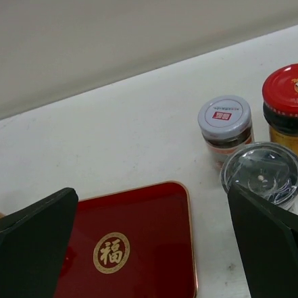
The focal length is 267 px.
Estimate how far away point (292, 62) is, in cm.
44.9
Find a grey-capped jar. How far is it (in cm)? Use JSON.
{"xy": [225, 125], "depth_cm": 29.7}
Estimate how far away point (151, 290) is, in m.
0.312
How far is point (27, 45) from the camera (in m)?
0.569
